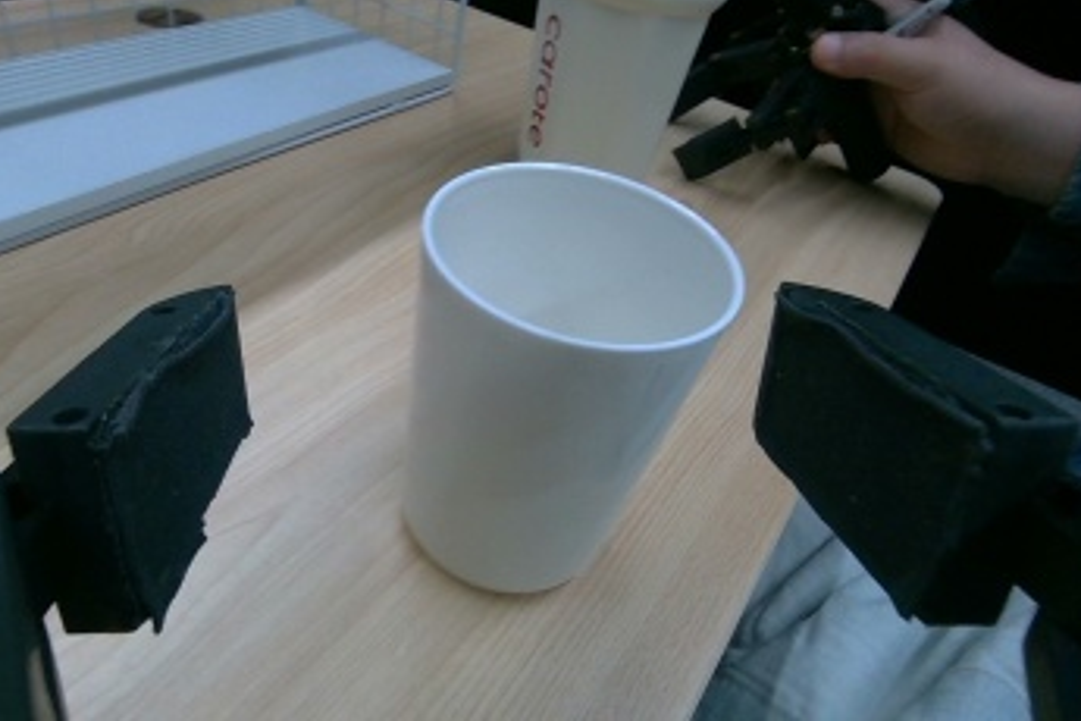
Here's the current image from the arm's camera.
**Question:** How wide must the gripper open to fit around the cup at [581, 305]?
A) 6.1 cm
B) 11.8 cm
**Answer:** A

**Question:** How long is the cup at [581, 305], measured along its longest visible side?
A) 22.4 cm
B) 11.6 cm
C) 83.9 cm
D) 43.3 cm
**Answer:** B

